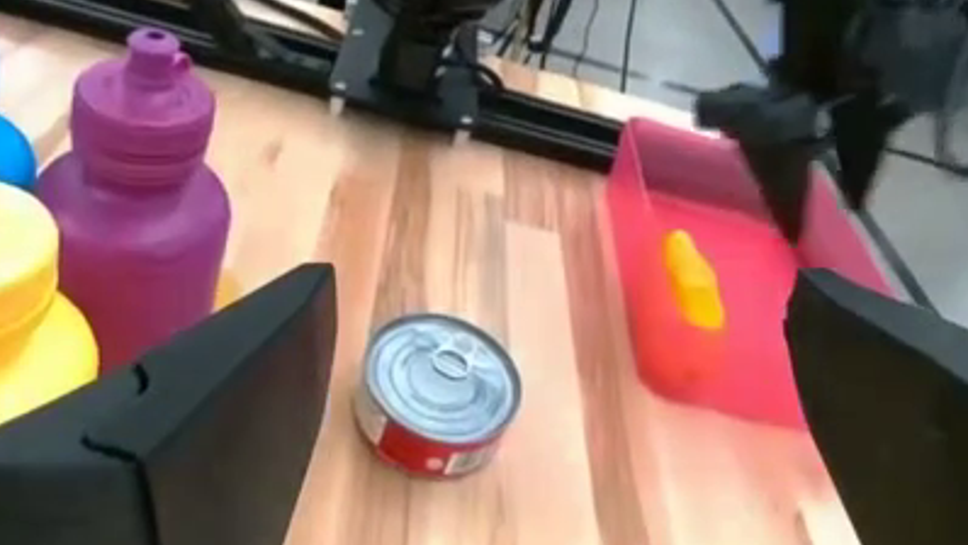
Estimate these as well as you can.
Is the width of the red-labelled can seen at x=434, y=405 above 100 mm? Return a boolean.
false
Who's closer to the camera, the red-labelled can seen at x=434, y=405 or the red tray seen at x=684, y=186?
the red-labelled can
